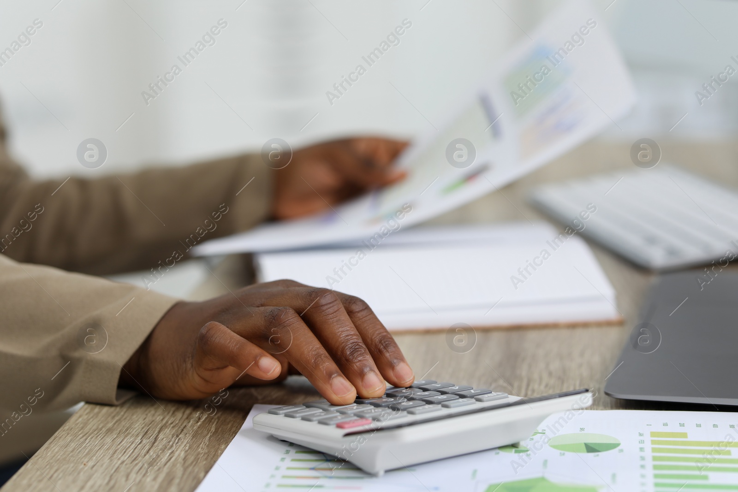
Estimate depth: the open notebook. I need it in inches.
about 31.1 in
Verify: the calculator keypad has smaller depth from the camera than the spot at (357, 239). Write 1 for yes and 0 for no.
1
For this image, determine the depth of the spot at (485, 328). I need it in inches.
about 28.8 in
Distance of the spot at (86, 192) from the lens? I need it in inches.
about 41.5 in
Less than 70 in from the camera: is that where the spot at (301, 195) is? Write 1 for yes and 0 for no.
1
